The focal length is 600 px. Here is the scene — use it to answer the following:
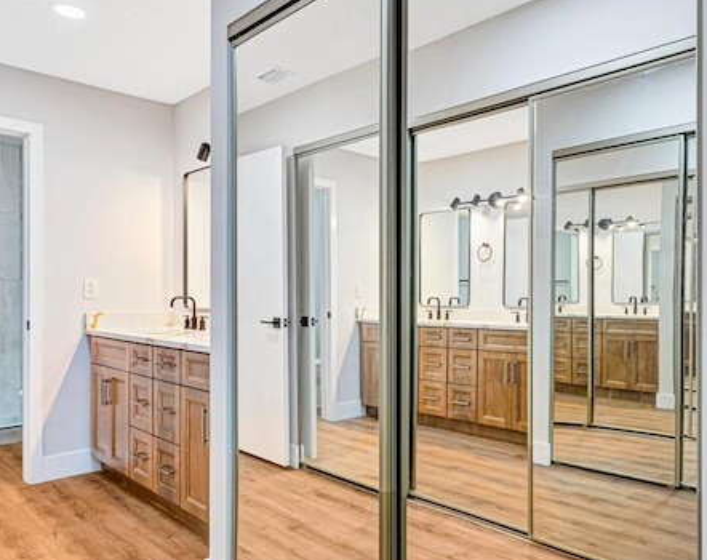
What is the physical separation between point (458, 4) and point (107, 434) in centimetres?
294

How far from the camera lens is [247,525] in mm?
2080

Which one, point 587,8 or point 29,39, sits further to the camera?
point 29,39

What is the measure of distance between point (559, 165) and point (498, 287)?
1.44 feet

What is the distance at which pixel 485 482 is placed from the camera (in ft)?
7.03

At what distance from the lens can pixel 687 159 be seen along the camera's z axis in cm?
122

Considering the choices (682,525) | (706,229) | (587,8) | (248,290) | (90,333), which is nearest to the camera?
(706,229)

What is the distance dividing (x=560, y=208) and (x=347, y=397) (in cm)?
89

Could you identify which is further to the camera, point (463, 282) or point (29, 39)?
point (29, 39)

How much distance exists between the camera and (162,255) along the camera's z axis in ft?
13.4

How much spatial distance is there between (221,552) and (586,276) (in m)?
1.56

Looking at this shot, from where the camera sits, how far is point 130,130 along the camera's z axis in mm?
3927

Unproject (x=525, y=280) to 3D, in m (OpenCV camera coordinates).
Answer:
(0.58, 0.00, 2.04)

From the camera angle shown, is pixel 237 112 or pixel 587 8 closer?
pixel 587 8

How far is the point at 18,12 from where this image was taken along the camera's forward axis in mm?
2746

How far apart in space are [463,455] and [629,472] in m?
0.57

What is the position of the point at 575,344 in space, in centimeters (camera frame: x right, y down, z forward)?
(69, 20, 189)

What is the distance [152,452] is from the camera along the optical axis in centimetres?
296

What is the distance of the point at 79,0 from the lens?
265 centimetres

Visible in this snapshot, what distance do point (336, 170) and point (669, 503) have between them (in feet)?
4.21

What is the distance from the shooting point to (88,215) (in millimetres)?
3708

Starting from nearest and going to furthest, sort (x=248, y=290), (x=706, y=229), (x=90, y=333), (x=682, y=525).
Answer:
(x=706, y=229) < (x=682, y=525) < (x=248, y=290) < (x=90, y=333)

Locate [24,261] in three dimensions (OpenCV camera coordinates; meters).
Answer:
(-1.97, -0.11, 3.49)
